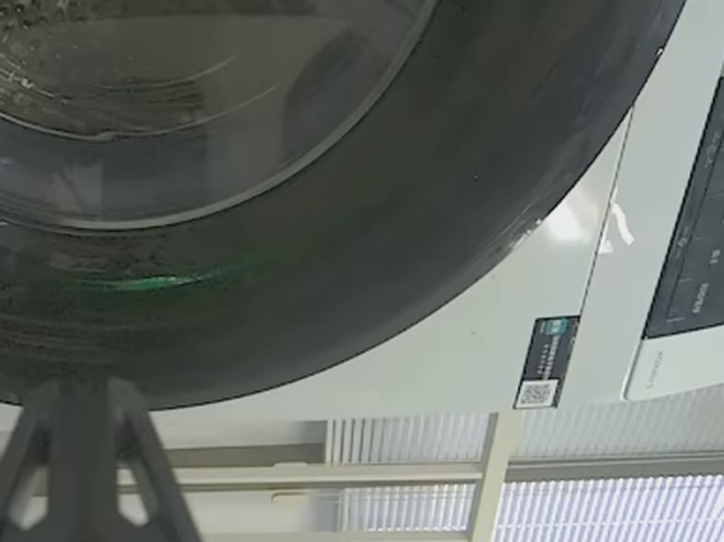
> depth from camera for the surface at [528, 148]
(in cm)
42.3cm
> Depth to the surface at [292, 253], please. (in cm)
44.9cm
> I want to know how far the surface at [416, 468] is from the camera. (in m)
1.709m
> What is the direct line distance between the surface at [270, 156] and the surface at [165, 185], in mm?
54mm
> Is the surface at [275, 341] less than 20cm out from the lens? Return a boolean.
false
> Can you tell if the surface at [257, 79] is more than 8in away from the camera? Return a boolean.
true
